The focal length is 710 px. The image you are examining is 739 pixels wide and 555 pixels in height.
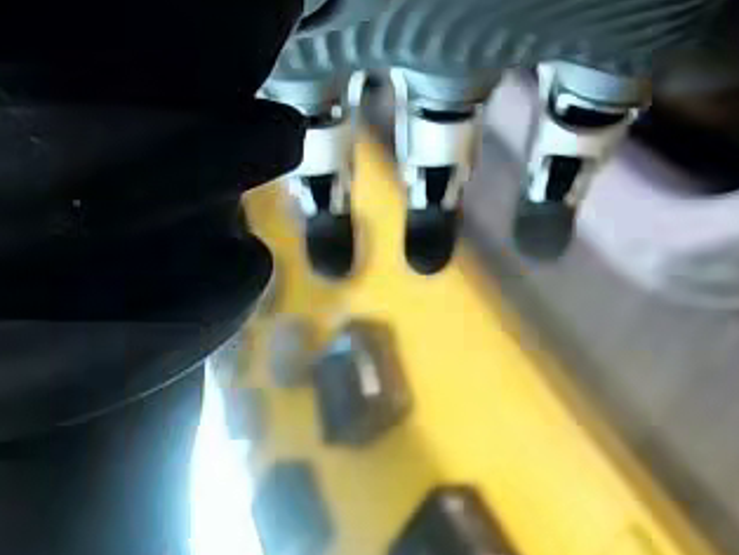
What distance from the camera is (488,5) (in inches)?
3.37

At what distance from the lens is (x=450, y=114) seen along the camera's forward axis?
0.138m

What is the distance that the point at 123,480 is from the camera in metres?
0.063

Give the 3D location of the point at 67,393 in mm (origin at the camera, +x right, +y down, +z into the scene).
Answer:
(-24, 9, 54)

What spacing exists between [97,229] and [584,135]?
0.098m

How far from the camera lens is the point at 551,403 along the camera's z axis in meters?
0.604

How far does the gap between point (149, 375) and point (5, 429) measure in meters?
0.012

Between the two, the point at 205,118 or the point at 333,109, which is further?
the point at 333,109

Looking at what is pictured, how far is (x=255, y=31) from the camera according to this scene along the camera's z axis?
5.8 centimetres

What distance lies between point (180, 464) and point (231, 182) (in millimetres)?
29

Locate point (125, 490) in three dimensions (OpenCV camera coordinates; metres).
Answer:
(-0.023, 0.020, 0.063)

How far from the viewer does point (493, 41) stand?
92 mm

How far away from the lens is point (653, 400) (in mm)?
717

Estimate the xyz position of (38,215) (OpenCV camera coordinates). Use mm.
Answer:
(-23, -4, 49)

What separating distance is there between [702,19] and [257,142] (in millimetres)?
62

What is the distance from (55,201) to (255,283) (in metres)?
0.022

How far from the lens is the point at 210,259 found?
0.063 metres

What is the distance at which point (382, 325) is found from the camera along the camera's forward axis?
73.7 cm
